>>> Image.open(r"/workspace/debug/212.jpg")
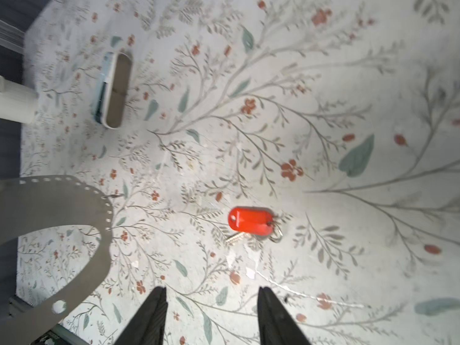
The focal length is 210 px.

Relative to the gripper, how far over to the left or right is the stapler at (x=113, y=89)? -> 14.3 cm left
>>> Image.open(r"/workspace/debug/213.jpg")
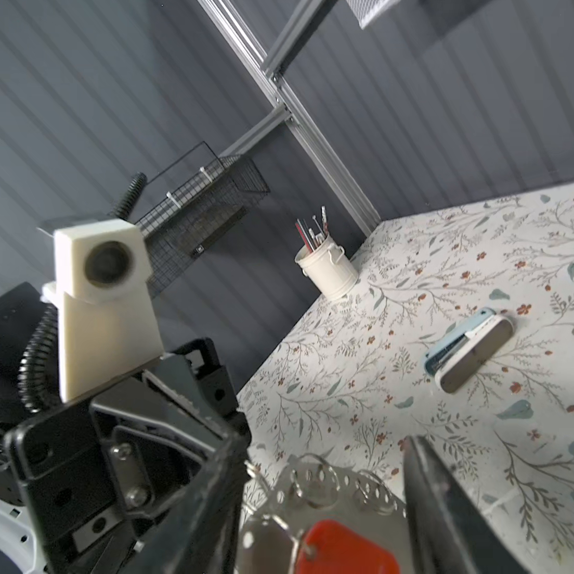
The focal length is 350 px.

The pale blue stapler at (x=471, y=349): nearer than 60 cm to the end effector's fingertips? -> yes
